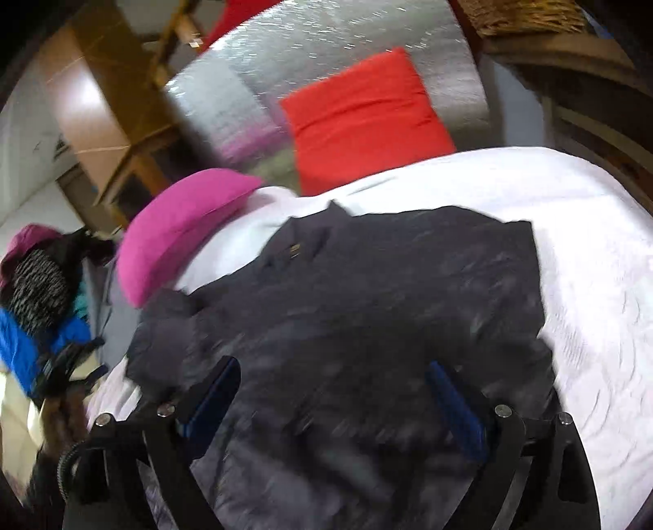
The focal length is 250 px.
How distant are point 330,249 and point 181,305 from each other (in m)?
0.24

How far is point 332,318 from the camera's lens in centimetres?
22.3

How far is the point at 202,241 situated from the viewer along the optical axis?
18.60 inches

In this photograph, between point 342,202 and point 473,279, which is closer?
point 473,279

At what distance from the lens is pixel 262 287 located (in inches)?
12.43

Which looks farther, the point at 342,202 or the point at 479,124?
the point at 479,124

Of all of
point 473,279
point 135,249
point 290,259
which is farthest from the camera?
point 135,249

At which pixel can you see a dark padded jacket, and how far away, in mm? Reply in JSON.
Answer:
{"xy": [388, 309], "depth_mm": 199}

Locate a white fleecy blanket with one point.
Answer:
[592, 252]

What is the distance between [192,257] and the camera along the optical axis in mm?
480

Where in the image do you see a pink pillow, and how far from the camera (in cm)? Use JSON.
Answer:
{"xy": [184, 224], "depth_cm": 40.3}

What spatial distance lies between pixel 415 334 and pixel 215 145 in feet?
3.06

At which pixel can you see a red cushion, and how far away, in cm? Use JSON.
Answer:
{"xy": [363, 118], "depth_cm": 49.4}

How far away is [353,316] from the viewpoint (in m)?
0.21

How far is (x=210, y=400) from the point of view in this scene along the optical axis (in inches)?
3.15

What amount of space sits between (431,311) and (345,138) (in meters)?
0.51

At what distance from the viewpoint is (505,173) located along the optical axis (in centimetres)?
28.4

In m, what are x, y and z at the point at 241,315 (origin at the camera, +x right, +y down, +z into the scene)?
(-0.108, 0.035, 0.294)

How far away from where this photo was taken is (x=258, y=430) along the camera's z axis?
17.0cm

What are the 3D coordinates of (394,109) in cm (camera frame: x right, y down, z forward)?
(15.2, -41.7, 46.5)

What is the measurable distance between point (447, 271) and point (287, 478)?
0.20m
